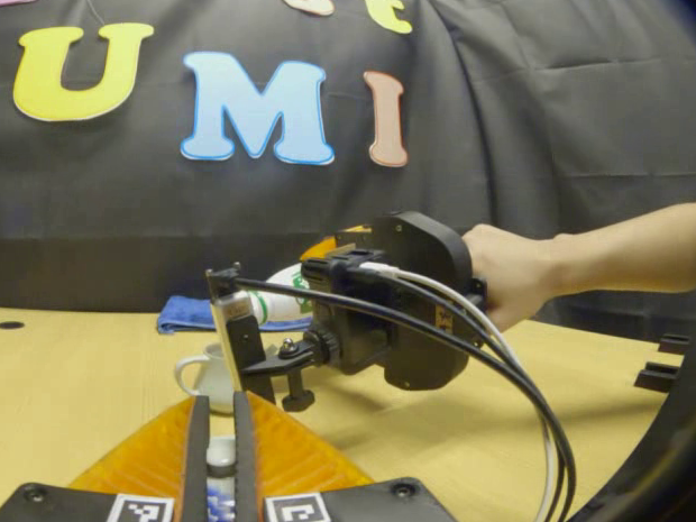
From this vantage point, how far off is point column 53, row 330?
Options: 22.0 cm | 47.9 cm
47.9 cm
how far is it point column 53, row 330 to point column 67, row 15
Options: 286.5 cm | 90.0 cm | 50.4 cm | 160.6 cm
90.0 cm
camera to point column 161, row 391 longer than camera to point column 67, row 15?
Options: Yes | No
No
How far back from the lens is point column 360, row 76?
Options: 50.5 cm | 92.1 cm | 27.7 cm | 15.2 cm
92.1 cm
Tell me if point column 128, row 60 is nearer to the camera than 40 cm.
Options: Yes | No
No
Say the depth of point column 93, row 134.
Options: 57.7 cm | 105.7 cm | 31.5 cm
57.7 cm
From the viewpoint of this shot, is point column 124, row 387 under 70 cm away?
Options: No | Yes
Yes
